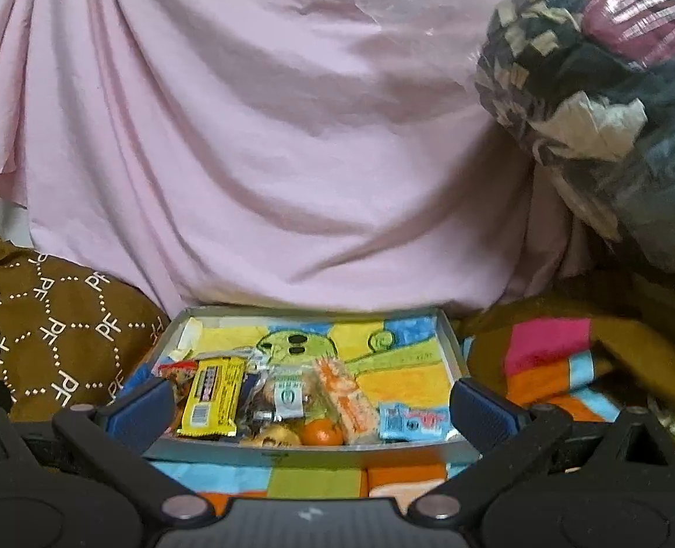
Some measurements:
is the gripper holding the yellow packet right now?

No, the yellow packet is lying in the box.

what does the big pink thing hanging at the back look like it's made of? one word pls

Fabric

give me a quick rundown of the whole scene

A shallow box with a colourful drawing inside holds several packaged items and a round orange item, sitting on a multicoloured patterned cloth. A pink cloth hangs behind it, with a brown printed fabric on the left and a bulky plastic-wrapped bundle at the upper right. Dark gripper fingers reach in from both sides at the bottom.

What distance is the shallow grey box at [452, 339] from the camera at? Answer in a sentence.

The camera depth at the shallow grey box at [452, 339] is 19.2 inches.

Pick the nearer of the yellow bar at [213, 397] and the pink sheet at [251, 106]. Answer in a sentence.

Depth-wise, of the yellow bar at [213, 397] and the pink sheet at [251, 106], the nearer is the yellow bar.

